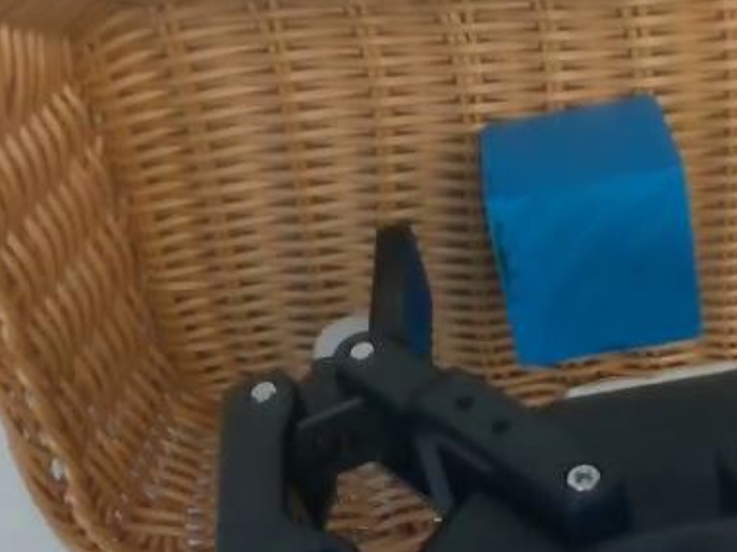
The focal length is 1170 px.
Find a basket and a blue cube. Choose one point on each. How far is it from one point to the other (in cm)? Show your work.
Basket: pixel (35, 178), depth ≈ 30.7 cm
Blue cube: pixel (589, 224), depth ≈ 28.4 cm
Offset in the image plane ≈ 14.3 cm
Depth offset = 30.7 - 28.4 = 2.3 cm
Distance = sqrt(offset in the image plane^2 + depth offset^2) = sqrt(14.3^2 + 2.3^2) = 14.5 cm
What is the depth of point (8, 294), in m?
0.300
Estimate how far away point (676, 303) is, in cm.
29.6
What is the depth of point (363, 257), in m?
0.351
